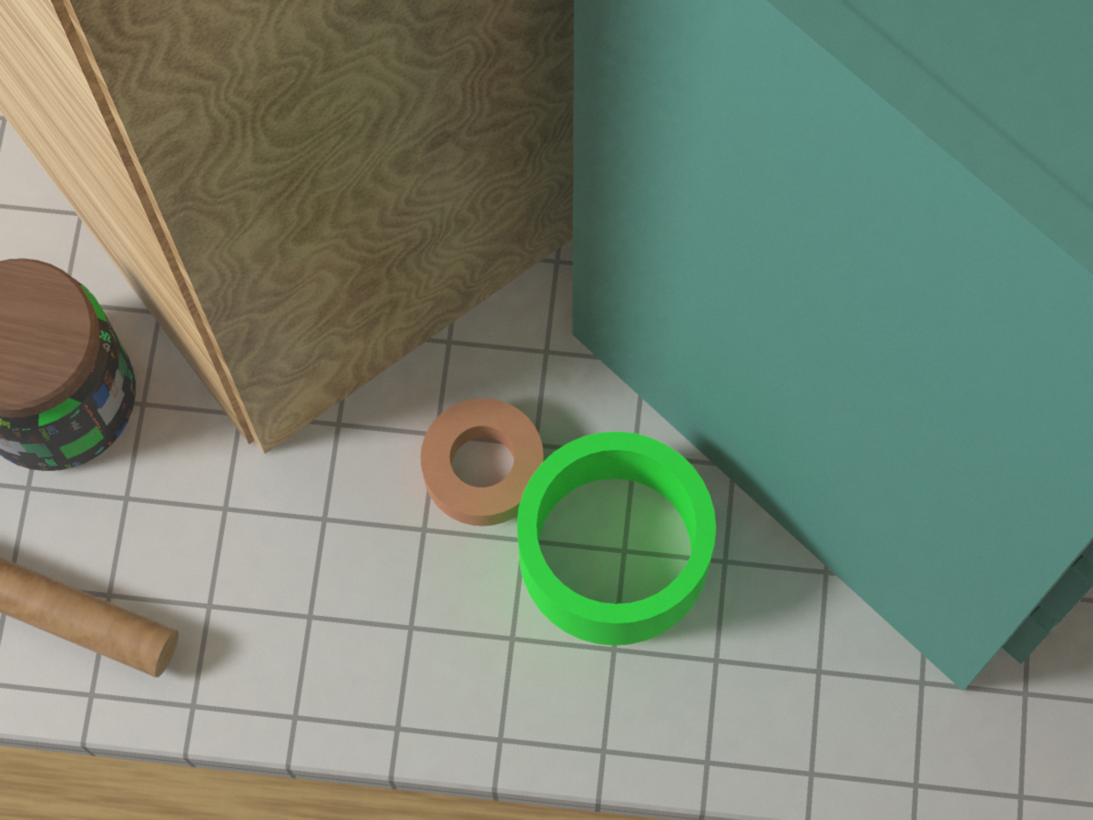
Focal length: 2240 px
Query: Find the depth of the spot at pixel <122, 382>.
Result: 1100 mm
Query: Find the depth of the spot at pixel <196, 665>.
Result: 1093 mm
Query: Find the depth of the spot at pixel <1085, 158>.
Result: 679 mm
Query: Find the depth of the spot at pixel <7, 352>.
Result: 1045 mm
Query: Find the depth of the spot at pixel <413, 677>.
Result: 1090 mm
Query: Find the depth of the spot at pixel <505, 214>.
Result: 1072 mm
